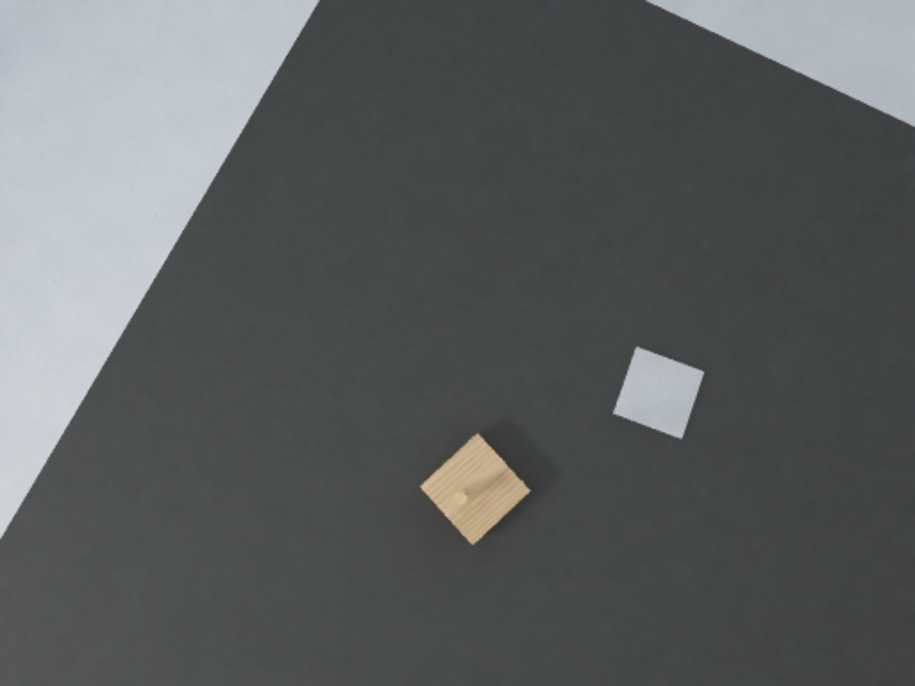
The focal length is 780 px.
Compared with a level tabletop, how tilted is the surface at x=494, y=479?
roughly 0°
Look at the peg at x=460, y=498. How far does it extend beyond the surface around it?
roughly 2.9 cm
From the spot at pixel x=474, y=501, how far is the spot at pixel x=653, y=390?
roughly 21.8 cm
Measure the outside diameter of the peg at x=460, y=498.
roughly 1.2 cm
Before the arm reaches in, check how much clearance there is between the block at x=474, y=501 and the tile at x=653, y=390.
roughly 11.8 cm
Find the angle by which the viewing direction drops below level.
roughly 81°
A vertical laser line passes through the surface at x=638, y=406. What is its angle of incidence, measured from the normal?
roughly 0°
